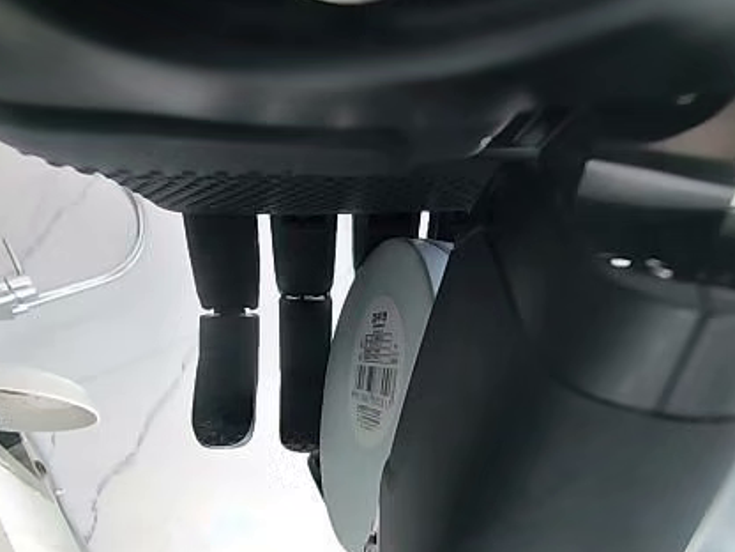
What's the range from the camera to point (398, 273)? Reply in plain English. 10.5 cm.
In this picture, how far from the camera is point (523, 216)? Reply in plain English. Looks like 6.3 cm.
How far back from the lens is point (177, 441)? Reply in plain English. 81.6 cm.
